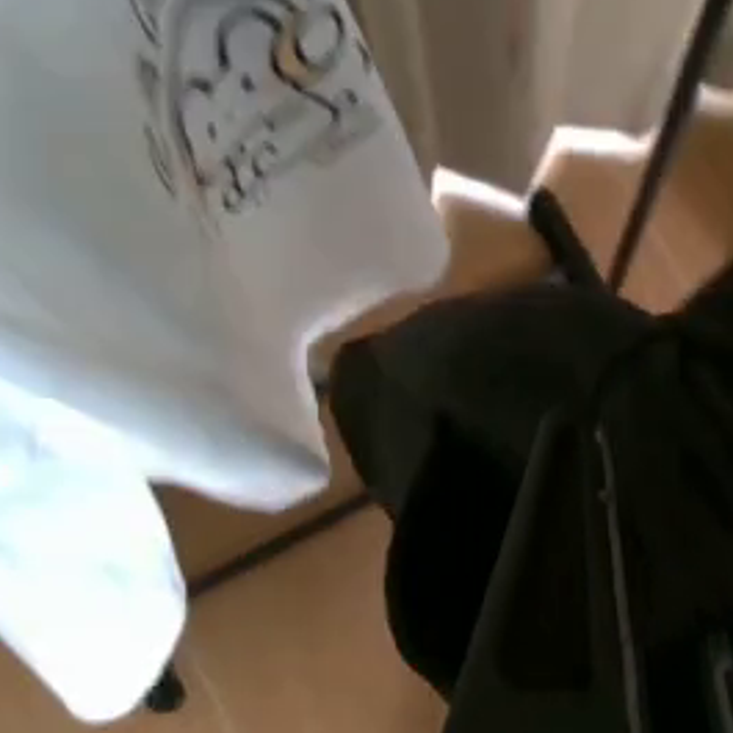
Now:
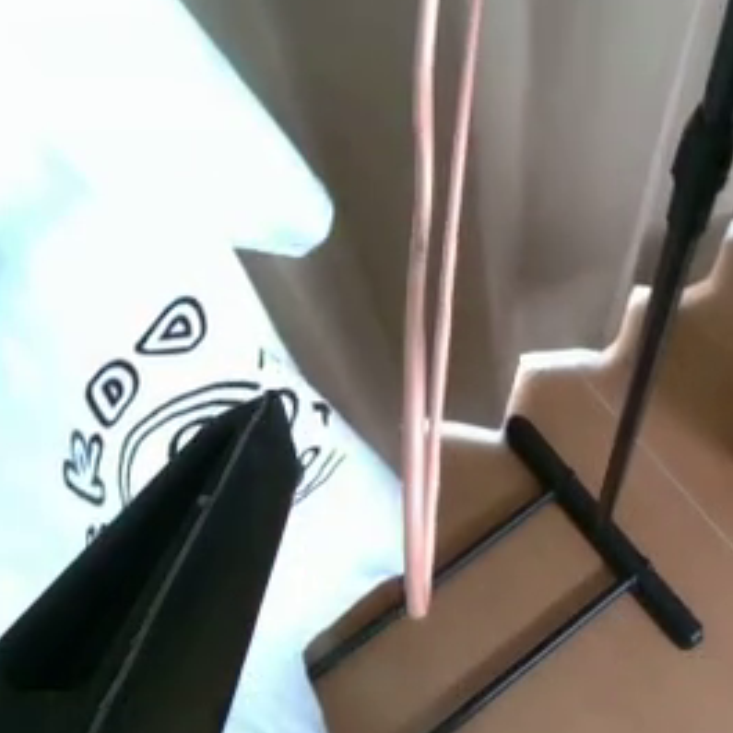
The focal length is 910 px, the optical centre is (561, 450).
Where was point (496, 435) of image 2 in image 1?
[519, 205]
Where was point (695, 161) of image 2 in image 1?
out of view
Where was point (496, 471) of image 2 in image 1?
[514, 240]
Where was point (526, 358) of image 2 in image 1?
[562, 131]
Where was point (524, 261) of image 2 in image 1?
[578, 17]
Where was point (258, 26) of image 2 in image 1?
out of view
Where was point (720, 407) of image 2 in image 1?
out of view
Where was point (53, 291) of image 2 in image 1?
out of view
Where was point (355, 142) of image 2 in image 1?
out of view
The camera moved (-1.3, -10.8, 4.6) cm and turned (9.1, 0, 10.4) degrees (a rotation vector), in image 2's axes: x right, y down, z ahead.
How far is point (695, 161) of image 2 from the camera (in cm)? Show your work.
Same point in image 1: out of view, so can't triangulate
Depth by eye ≈ 50.5 cm
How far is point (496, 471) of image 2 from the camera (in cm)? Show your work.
Same point in image 1: (514, 240)
Lens distortion: small
Without the rotation = (514, 240) rotated by (-9.1, 0, -10.4) degrees = (492, 399)
Shift in y = 399 - 471 = -72 px
Pixels from centre = 399 - 450 = -51 px
Depth = (focal length * move down - pixels from centre * move ahead) / shift = (910 * (-10.8) - (-51) * 4.6) / (-72) = (-9828 - (-234.6)) / (-72) = -9593.4 / (-72) = 133.2 cm
